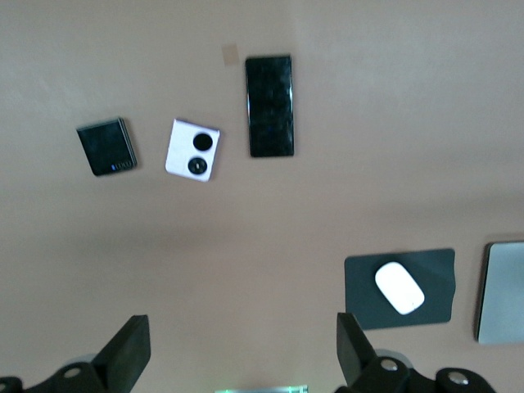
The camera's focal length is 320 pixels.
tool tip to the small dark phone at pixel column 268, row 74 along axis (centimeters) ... 34.8
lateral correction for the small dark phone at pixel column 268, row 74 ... right
